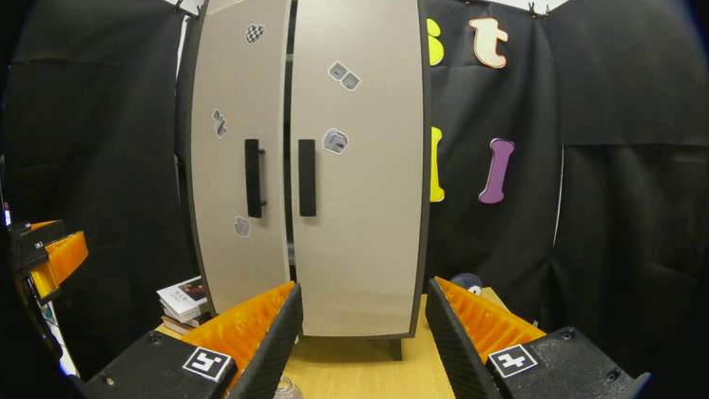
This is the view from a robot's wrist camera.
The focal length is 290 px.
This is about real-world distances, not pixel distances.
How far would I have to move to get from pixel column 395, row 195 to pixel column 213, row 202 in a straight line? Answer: Somewhere around 37.8 centimeters.
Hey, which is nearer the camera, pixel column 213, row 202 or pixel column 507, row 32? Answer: pixel column 213, row 202
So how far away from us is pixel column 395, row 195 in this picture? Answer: Its depth is about 53.7 centimeters.
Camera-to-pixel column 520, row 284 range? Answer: Around 115.3 centimeters.
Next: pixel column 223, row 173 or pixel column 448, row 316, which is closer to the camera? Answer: Pretty sure it's pixel column 448, row 316.
